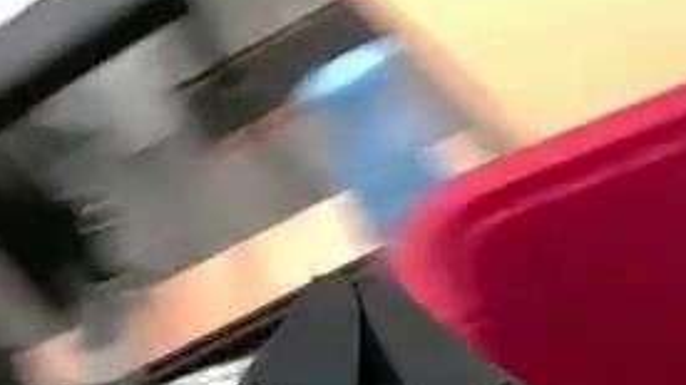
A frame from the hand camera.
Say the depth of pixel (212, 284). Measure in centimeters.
approx. 65.9 centimeters
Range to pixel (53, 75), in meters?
approx. 0.753 meters
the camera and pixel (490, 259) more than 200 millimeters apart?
yes
